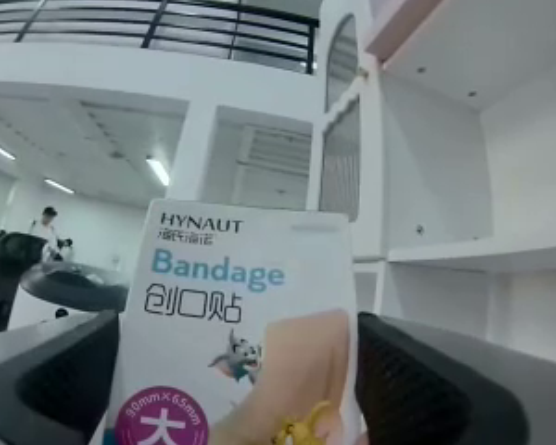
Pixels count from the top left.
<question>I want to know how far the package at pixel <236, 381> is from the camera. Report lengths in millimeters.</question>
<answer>It's about 84 mm away.</answer>
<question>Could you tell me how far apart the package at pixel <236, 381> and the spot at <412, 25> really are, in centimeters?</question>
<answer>Close to 47.9 cm.</answer>
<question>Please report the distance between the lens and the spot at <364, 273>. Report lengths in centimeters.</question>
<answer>43.2 cm.</answer>
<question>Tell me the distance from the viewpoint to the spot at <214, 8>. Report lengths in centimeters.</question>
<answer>Somewhere near 228.6 cm.</answer>
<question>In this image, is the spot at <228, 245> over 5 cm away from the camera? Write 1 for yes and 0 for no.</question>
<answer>1</answer>
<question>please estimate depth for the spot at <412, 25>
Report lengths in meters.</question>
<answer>0.340 m from the camera.</answer>
